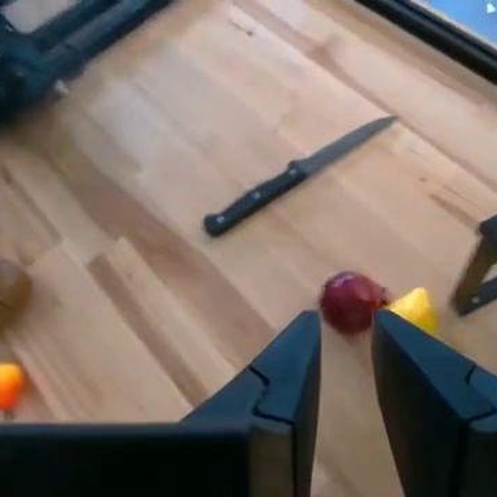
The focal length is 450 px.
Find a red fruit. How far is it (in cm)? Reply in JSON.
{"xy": [354, 296], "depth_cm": 33.2}
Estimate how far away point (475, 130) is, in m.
0.424
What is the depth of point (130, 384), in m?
0.364
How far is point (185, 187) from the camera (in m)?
0.434
